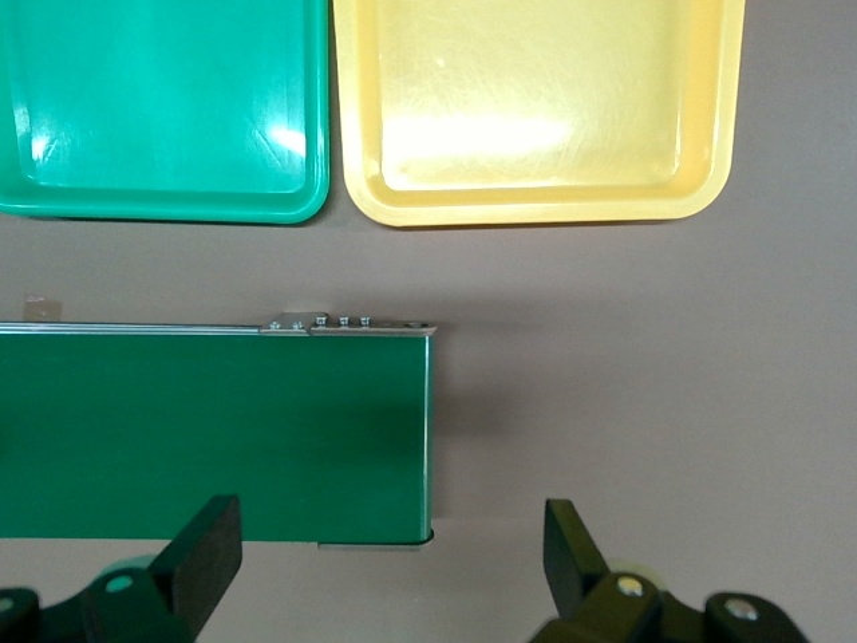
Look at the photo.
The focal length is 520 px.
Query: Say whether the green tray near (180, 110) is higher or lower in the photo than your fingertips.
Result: The green tray near (180, 110) is higher in the photo.
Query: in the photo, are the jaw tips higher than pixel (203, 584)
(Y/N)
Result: Y.
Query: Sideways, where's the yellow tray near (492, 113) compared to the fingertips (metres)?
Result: Around 0.056 metres right.
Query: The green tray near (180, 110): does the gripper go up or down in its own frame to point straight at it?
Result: Go up.
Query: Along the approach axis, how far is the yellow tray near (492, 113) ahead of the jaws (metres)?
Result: Approximately 0.230 metres.
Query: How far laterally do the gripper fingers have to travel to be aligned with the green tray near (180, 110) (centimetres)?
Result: That's 16.9 centimetres left.
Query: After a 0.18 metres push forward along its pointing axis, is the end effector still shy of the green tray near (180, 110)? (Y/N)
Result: Y
